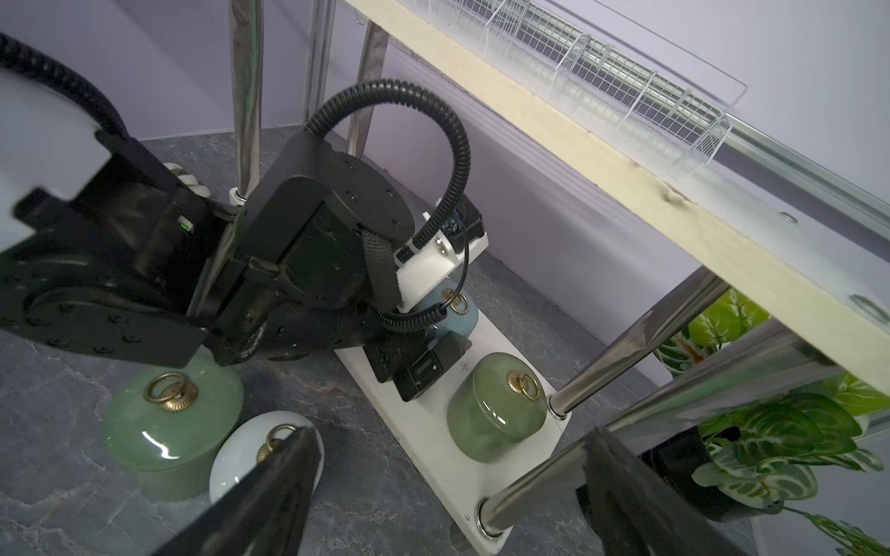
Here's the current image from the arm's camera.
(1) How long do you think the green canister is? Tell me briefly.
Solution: Somewhere around 0.101 m.
